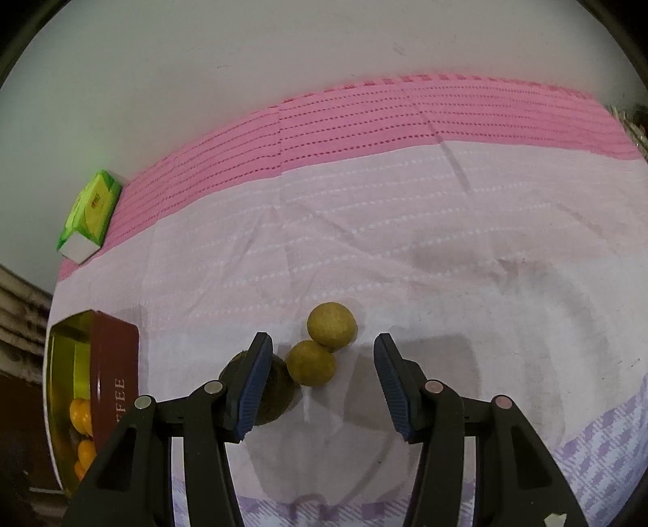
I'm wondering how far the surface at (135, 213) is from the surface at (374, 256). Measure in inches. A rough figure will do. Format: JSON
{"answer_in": 12}
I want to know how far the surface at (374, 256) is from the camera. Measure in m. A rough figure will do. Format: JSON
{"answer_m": 0.16}
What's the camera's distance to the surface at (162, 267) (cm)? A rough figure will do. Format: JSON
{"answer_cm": 20}
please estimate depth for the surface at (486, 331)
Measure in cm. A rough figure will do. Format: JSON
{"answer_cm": 12}
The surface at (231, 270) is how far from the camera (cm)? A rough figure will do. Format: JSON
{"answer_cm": 18}
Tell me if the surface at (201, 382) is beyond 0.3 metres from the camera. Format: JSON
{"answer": false}
